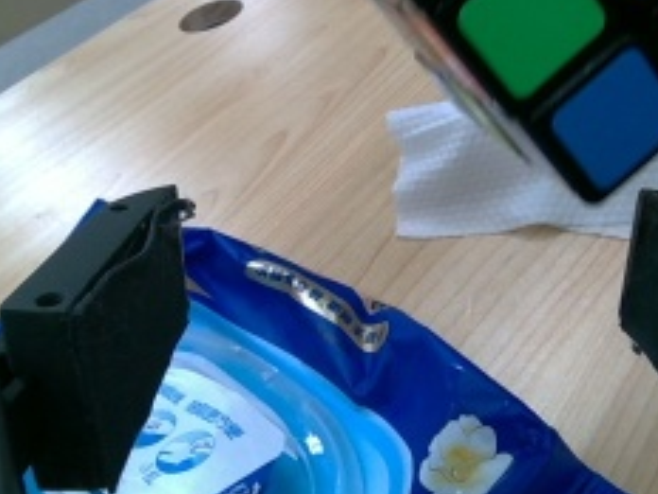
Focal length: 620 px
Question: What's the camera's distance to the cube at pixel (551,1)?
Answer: 7.3 centimetres

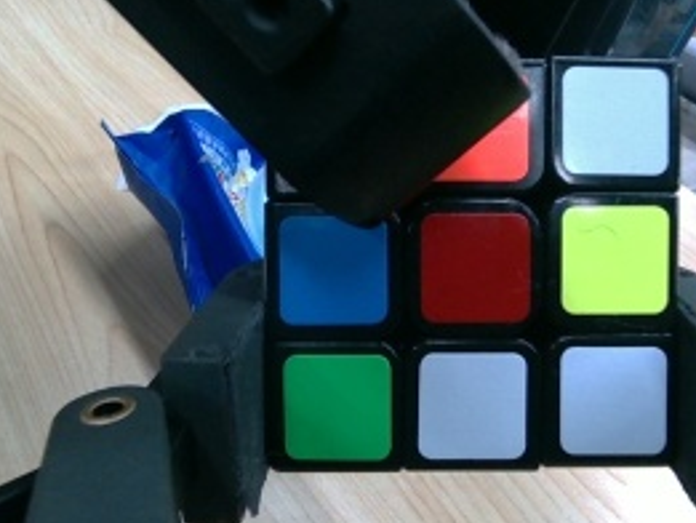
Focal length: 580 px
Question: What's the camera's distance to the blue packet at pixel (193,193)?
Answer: 20.2 centimetres

